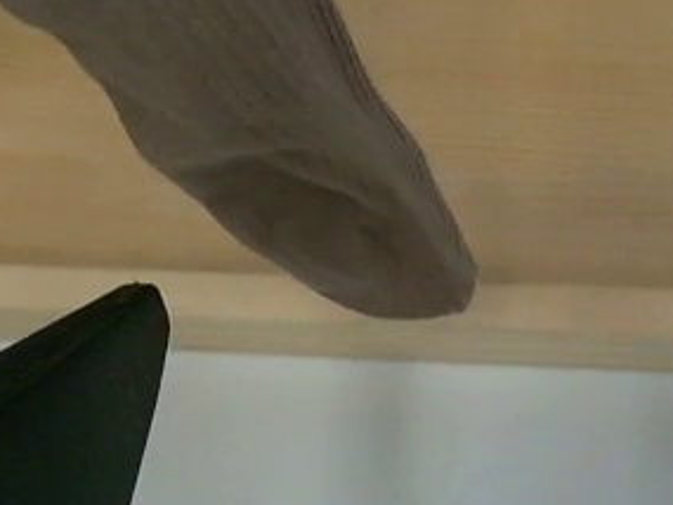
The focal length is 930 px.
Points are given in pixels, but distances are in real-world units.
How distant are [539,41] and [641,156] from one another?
66 mm

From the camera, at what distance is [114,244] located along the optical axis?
37.7 cm

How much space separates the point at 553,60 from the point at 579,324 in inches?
5.28

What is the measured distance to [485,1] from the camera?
389 millimetres

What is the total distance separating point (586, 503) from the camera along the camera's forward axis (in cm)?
32.1

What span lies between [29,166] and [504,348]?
21.2 centimetres

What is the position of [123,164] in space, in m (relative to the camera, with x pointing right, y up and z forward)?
(-0.087, 0.037, 0.388)

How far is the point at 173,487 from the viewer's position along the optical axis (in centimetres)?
34.5

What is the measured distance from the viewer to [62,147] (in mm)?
395

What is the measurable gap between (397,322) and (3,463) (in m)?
0.20

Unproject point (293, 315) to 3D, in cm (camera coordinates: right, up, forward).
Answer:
(-1.3, -2.0, 30.6)

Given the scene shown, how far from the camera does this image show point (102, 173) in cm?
38.8

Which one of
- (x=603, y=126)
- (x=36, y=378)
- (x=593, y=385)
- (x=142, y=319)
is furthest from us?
(x=603, y=126)

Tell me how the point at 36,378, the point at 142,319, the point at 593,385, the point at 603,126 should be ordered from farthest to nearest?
the point at 603,126, the point at 593,385, the point at 142,319, the point at 36,378

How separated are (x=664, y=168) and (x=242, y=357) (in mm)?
179

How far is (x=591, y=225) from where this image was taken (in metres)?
0.35

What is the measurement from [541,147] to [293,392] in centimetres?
13.6

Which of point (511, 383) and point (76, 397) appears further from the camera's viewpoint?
point (511, 383)

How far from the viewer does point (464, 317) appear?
297 mm

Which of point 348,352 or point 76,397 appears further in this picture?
point 348,352

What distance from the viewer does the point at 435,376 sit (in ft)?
1.13

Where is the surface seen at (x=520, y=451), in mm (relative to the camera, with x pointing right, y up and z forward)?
(66, -71, 330)

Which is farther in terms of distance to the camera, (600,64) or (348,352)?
(600,64)
